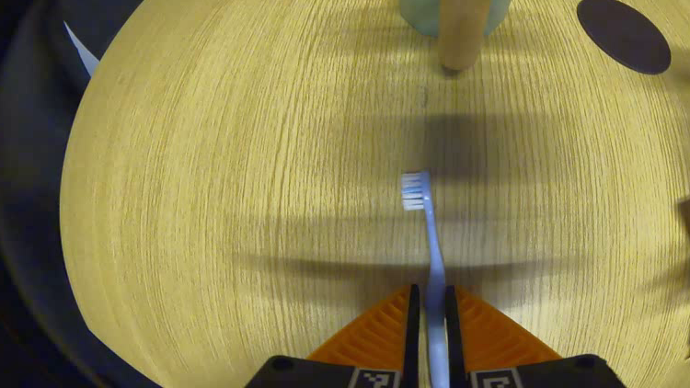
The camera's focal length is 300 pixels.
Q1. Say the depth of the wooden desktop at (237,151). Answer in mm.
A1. 237

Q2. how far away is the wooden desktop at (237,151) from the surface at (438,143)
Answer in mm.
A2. 163

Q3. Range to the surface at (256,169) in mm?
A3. 229

